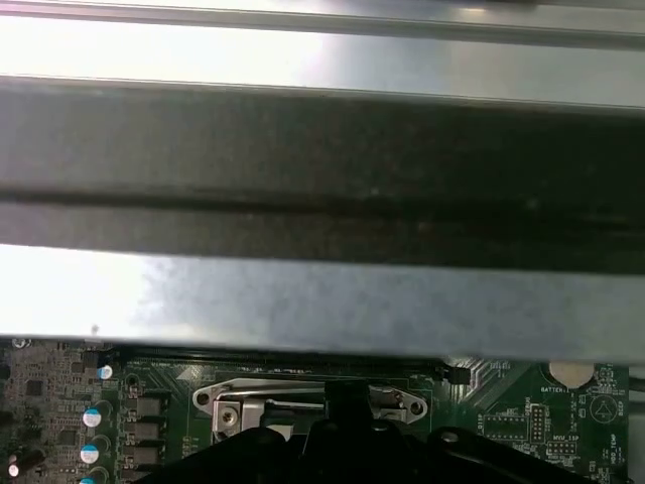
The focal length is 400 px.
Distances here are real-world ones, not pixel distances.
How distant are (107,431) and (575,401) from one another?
0.208 m

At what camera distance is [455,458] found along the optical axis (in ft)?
0.327

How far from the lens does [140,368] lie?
0.175 meters

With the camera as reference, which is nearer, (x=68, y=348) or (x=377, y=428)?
(x=377, y=428)

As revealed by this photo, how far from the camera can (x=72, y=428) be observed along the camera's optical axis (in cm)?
17.4

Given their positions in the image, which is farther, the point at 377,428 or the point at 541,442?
the point at 541,442

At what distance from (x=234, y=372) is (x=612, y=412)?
0.170 m

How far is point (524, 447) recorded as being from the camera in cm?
17.6

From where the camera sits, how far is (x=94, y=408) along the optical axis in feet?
0.550

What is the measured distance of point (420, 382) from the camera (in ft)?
0.578

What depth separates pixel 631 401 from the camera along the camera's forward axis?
0.605 ft

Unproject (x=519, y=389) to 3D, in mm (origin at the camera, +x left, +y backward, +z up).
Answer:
(-89, -177, -64)

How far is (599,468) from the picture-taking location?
0.176 metres

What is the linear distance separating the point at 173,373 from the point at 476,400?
13.4 cm

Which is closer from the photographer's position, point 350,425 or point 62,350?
point 350,425

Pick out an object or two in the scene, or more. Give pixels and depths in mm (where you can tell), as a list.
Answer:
- cover (313, 396): 172 mm
- case wall (323, 171)

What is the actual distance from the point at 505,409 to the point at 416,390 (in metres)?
0.041

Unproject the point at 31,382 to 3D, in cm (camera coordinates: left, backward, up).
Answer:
(12.7, -17.4, -6.0)
